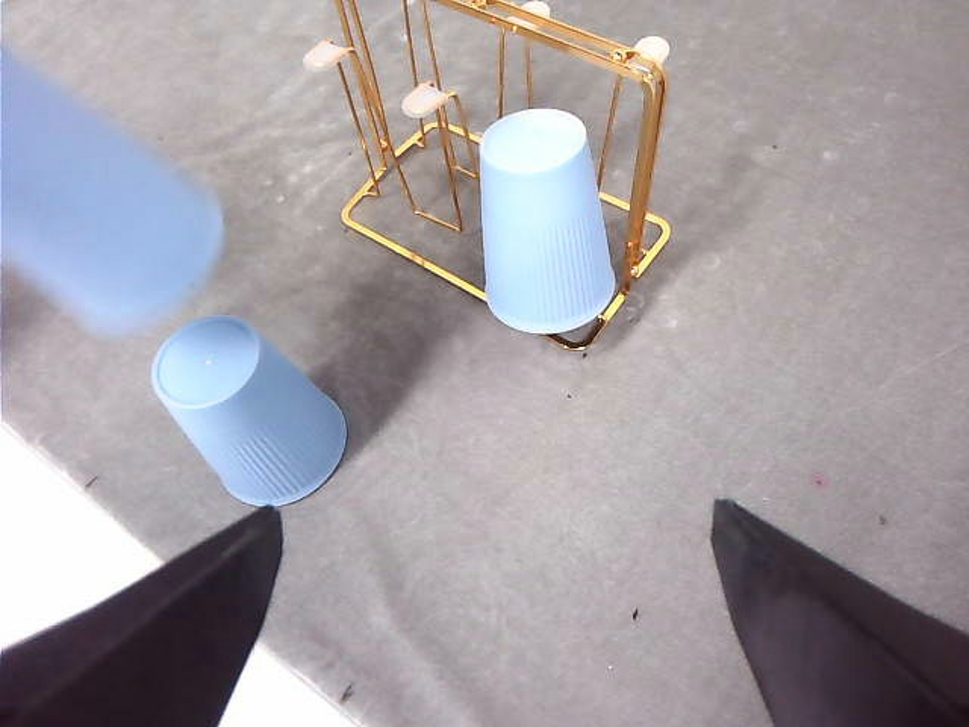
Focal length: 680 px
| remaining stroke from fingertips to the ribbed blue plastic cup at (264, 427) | 0.224 metres |
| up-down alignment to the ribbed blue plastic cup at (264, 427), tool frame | Down: 0.094 metres |
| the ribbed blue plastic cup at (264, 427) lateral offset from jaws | Left: 0.125 metres |
